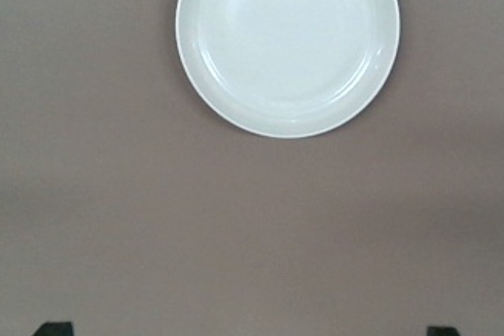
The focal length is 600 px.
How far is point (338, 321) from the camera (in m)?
0.62
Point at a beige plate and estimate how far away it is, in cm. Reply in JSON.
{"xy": [285, 26], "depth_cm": 54.6}
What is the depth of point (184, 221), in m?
0.59
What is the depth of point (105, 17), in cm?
54.5
